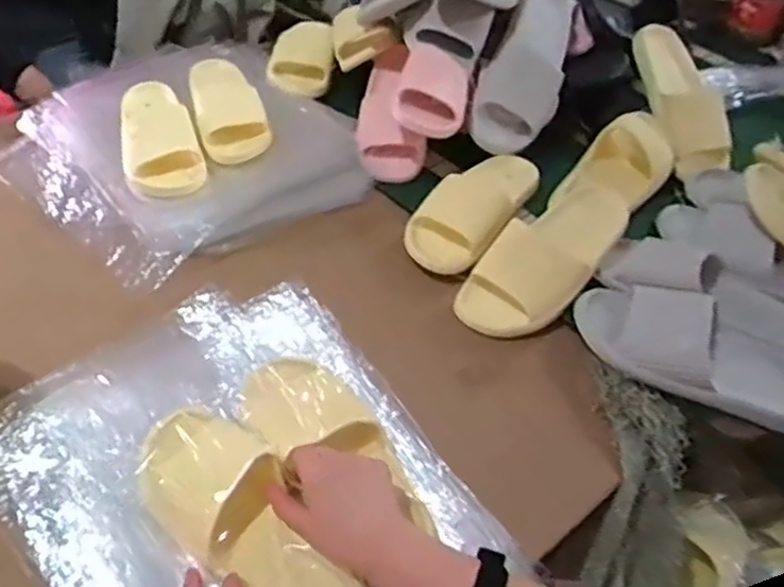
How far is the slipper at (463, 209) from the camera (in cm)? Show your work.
Edges: (516, 155), (422, 268)
Actual size parallel to the image plane ≈ 18.6 cm
Size in pixels = √((516 − 422)² + (268 − 155)²) = 147 px
Focal length ≈ 670 px
Depth = focal length × actual size / size in pixels = 670 × 18.6 / 147 = 84.8 cm
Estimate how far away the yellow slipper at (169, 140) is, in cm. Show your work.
Edges: (161, 82), (161, 198)
Actual size parallel to the image plane ≈ 16.2 cm
Size in pixels = 198 − 82 = 116 px
Depth = focal length × actual size / size in pixels = 670 × 16.2 / 116 = 93.6 cm
